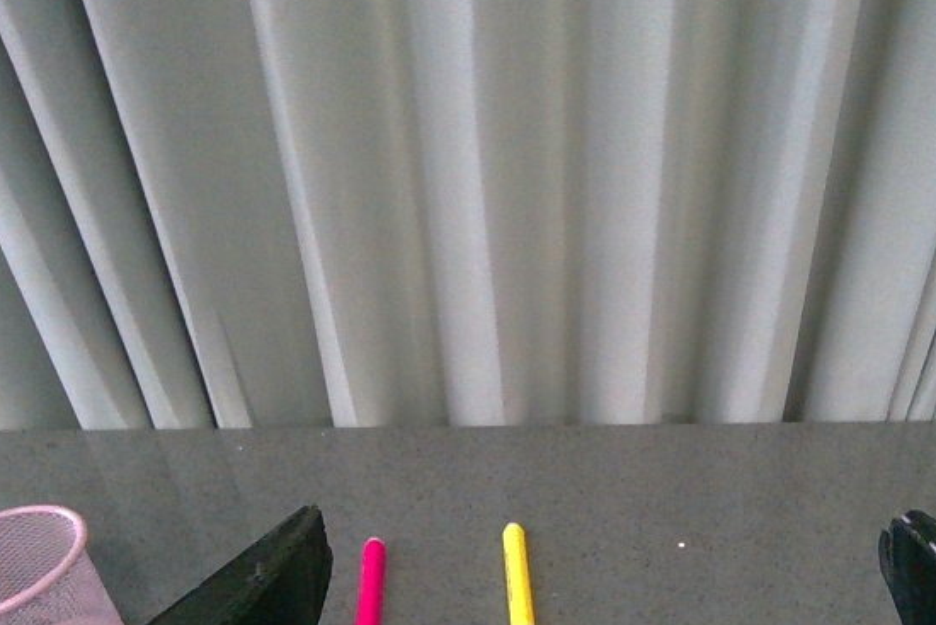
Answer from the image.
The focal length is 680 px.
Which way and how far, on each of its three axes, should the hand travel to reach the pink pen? 121 millimeters left, 286 millimeters down, 221 millimeters forward
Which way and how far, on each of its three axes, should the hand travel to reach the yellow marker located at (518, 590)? 24 millimeters left, 285 millimeters down, 250 millimeters forward
